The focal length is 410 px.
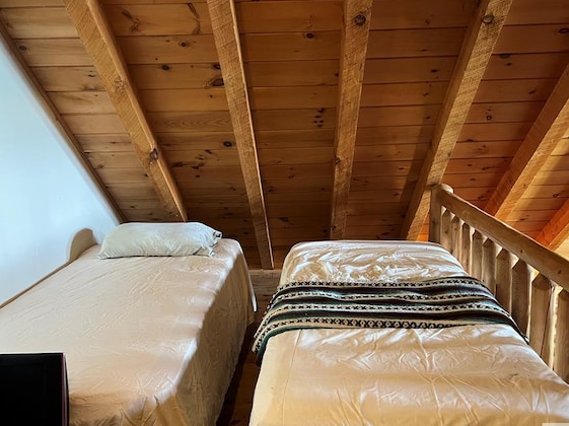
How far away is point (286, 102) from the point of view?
2179mm

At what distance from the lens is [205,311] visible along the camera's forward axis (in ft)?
6.00

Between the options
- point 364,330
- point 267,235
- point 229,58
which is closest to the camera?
point 364,330

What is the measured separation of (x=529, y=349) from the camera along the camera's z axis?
4.18 ft

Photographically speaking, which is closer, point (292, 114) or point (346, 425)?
point (346, 425)

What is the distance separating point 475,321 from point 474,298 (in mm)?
124

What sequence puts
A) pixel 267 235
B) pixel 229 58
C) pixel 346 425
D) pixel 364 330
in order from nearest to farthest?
pixel 346 425 < pixel 364 330 < pixel 229 58 < pixel 267 235

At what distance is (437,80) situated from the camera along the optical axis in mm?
2054

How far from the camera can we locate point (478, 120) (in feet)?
7.41

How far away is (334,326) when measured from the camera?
1.41 m

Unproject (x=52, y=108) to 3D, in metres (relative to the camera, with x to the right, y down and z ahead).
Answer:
(-1.27, -0.58, 2.30)

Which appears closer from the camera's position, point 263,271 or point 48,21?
point 48,21

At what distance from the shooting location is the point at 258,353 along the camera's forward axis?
149 cm

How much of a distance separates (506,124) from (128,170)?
89.8 inches

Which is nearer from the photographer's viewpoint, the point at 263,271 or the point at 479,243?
the point at 479,243

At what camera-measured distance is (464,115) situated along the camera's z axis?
2037mm

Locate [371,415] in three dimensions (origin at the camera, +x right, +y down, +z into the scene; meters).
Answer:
(0.22, 0.51, 1.04)

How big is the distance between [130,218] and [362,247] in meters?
1.84

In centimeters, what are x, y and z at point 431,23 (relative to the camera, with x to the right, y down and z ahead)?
(65, -84, 182)

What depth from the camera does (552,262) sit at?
1.39m

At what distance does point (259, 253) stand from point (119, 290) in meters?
1.45

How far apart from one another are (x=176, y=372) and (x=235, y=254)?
3.99 feet

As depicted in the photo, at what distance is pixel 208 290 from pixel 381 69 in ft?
4.49
